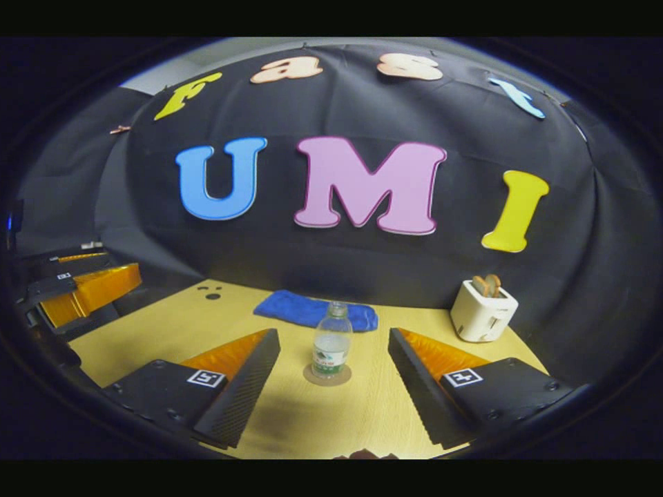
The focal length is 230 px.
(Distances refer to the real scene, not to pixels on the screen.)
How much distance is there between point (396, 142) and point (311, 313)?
0.55m

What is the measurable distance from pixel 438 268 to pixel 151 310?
869 mm

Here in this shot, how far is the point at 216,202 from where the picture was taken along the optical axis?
0.54 meters

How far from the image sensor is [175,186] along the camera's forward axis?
0.49 meters

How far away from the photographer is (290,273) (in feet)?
2.04

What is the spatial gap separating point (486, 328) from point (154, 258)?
97.3cm

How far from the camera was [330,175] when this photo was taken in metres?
0.51

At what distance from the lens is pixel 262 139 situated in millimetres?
492

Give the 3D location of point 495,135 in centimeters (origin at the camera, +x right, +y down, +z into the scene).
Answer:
(44.2, -35.4, 39.9)

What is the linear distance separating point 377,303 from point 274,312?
0.978ft

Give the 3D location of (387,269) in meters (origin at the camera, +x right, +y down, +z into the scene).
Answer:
(0.151, 0.064, 0.575)

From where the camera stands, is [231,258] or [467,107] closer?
[467,107]

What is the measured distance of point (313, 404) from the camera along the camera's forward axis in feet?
0.93

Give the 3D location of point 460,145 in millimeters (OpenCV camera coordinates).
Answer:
(324, -298, 434)

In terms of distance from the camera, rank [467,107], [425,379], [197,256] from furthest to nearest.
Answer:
[197,256]
[467,107]
[425,379]

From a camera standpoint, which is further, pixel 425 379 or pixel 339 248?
pixel 339 248

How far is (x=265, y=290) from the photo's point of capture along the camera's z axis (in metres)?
0.70

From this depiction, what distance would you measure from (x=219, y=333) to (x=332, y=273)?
0.36 m

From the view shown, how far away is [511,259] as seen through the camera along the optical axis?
49.8 cm

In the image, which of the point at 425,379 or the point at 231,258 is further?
the point at 231,258

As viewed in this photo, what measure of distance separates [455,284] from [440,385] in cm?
58.3

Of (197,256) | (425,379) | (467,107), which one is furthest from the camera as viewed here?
(197,256)

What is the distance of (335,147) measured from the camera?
0.48 m
